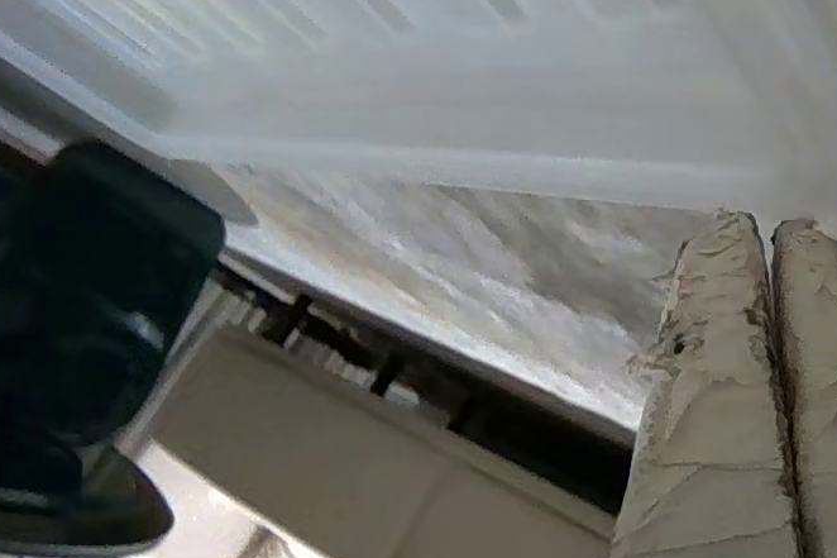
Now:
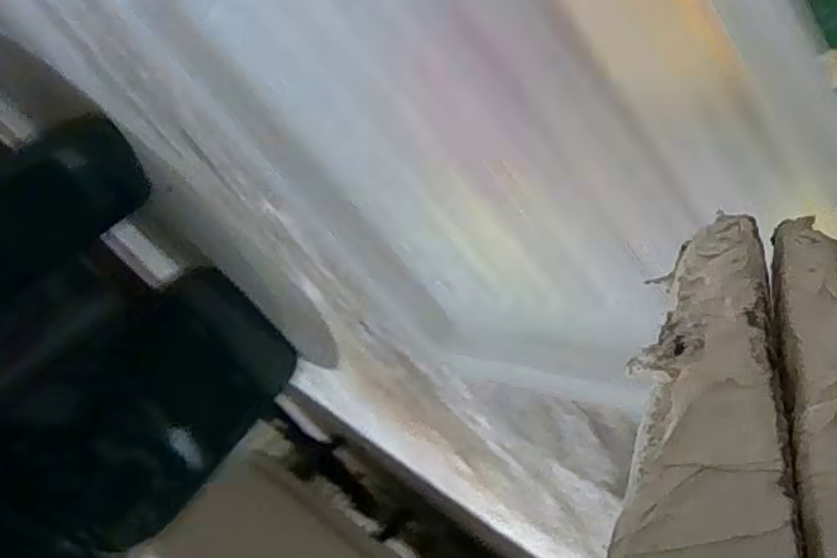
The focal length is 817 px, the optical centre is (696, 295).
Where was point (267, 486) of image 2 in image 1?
[248, 357]
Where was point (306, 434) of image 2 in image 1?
[276, 298]
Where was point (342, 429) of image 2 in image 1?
[300, 286]
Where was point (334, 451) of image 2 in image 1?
[308, 310]
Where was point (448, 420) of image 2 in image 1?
[374, 254]
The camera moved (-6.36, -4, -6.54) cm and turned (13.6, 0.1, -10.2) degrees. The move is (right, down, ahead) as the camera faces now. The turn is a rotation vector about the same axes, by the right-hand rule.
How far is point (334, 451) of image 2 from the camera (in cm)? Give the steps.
In image 1: (308, 310)
Lens distortion: small
With the camera's turn undone = (308, 310) rotated by (-13.6, -0.1, 10.2) degrees = (283, 435)
Parallax in x = 283 - 334 = -51 px
Pixels from centre = 283 - 696 = -413 px
Depth = (focal length · move right - pixels from centre · move ahead) / parallax = (817 · (-6.36) - (-413) · (-6.54)) / (-51) = (-5196.12 - 2701.02) / (-51) = -7897.14 / (-51) = 154.8 cm
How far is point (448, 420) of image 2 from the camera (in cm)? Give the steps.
In image 1: (374, 254)
Lens distortion: small
With the camera's turn undone = (374, 254) rotated by (-13.6, -0.1, 10.2) degrees = (365, 391)
Parallax in x = 365 - 448 = -83 px
Pixels from centre = 365 - 696 = -331 px
Depth = (focal length · move right - pixels from centre · move ahead) / parallax = (817 · (-6.36) - (-331) · (-6.54)) / (-83) = (-5196.12 - 2164.74) / (-83) = -7360.86 / (-83) = 88.7 cm
